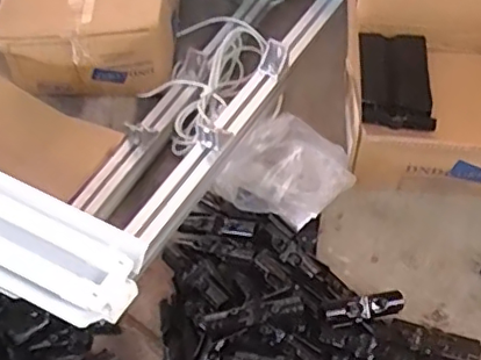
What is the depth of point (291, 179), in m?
0.95
